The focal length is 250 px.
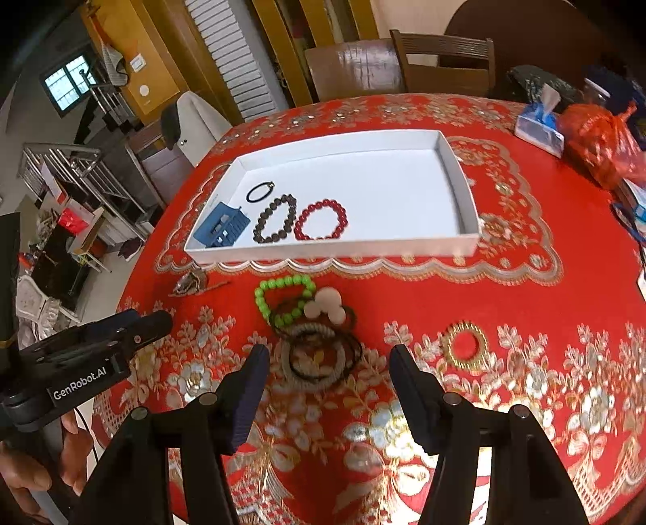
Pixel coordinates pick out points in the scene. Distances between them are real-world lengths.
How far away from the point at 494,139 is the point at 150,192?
2482 mm

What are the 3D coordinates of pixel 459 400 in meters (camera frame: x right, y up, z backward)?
(0.047, -0.041, -0.073)

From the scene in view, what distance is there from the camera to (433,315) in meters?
0.199

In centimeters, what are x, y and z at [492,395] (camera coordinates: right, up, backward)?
(13.3, -8.6, -15.2)

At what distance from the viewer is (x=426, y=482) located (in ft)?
0.438

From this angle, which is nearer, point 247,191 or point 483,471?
point 483,471

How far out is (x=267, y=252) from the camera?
26.0 centimetres

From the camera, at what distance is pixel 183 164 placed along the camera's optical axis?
80.7cm

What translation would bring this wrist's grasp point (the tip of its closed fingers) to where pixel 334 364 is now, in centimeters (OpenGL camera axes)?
(0.6, -2.8, -7.1)

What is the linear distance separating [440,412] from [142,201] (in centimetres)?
251.5

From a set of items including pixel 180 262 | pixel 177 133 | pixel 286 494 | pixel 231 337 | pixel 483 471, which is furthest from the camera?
pixel 177 133

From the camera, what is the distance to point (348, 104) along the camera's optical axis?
46.7 cm

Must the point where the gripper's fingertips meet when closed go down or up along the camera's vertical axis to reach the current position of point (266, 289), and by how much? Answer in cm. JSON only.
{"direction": "up", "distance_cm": 3.4}

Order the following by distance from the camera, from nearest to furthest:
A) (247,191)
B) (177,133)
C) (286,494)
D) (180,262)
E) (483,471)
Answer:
(483,471) < (286,494) < (180,262) < (247,191) < (177,133)

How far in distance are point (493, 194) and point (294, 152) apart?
29.8 centimetres

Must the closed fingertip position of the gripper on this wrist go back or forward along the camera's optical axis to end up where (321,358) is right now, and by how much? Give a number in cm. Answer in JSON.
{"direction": "forward", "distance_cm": 7.7}

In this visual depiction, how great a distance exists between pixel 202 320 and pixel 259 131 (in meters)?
0.475

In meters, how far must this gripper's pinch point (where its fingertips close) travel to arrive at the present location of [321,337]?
0.081

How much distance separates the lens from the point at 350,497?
14.1cm

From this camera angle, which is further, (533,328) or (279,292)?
(279,292)

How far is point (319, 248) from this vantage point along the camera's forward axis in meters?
0.240

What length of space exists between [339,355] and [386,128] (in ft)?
1.274

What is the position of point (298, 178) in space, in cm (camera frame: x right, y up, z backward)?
(-3.9, 15.7, -33.7)

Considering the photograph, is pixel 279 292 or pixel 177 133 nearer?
pixel 279 292

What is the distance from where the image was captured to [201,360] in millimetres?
234

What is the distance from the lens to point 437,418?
0.229 ft

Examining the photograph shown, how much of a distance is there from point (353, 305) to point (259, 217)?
7.04 inches
